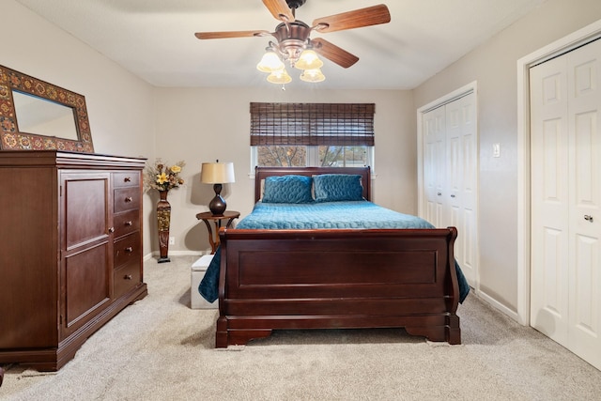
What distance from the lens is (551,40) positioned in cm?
204

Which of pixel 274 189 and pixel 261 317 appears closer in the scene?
pixel 261 317

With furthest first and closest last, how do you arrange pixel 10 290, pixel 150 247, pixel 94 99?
pixel 150 247 → pixel 94 99 → pixel 10 290

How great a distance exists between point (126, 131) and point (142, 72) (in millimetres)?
722

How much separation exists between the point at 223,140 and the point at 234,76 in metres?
0.90

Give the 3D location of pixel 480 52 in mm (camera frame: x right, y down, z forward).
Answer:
(1623, -1339, 2816)

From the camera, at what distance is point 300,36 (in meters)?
1.94

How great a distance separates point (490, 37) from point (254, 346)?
309cm

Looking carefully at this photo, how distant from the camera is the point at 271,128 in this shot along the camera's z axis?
14.2 ft

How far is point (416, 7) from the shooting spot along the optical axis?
223 centimetres

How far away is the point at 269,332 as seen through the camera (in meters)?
2.01

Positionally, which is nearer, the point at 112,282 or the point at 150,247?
the point at 112,282

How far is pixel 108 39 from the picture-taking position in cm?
280

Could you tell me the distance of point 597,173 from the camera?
1.79m

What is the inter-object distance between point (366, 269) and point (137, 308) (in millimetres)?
1938

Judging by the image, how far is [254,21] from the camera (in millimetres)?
2445

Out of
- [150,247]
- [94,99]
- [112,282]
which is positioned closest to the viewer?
[112,282]

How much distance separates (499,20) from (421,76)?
139 cm

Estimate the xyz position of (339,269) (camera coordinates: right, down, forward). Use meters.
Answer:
(0.26, 0.46, 2.05)

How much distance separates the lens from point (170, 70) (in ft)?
11.8

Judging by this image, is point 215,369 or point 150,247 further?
point 150,247

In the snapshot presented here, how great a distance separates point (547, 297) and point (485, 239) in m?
0.73

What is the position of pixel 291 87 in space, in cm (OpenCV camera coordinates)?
(-12, -152, 422)
